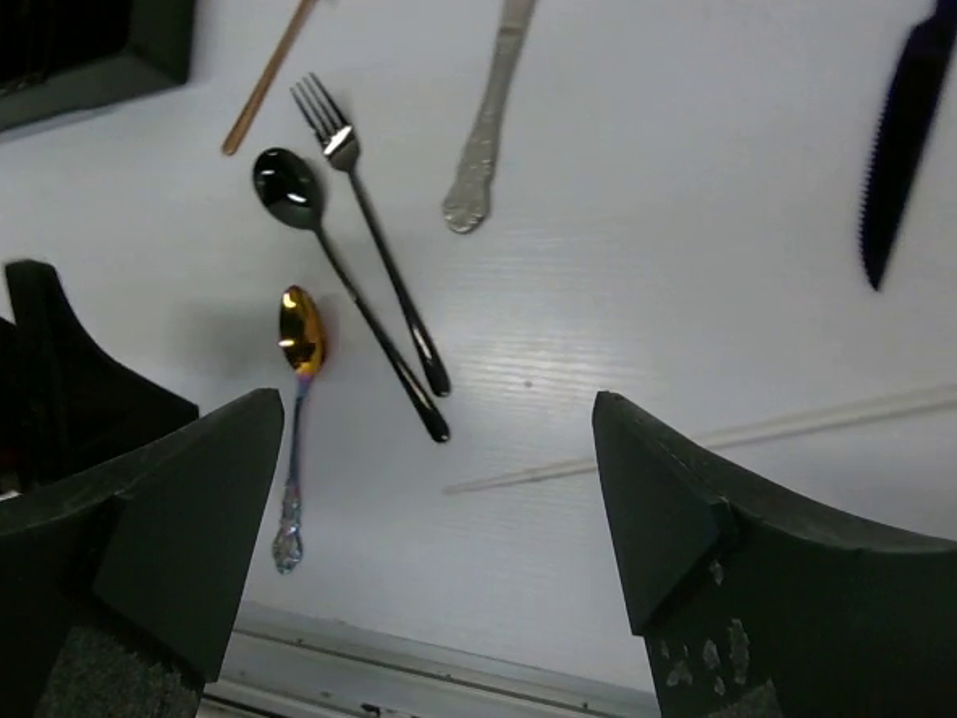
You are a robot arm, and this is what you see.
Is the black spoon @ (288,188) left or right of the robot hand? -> Left, as far as I can tell.
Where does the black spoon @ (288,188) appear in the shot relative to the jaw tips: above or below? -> The black spoon @ (288,188) appears above the jaw tips in the shot.
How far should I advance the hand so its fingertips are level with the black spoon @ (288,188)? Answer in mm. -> Looks like 222mm.
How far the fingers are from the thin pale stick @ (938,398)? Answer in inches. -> Approximately 8.9in.
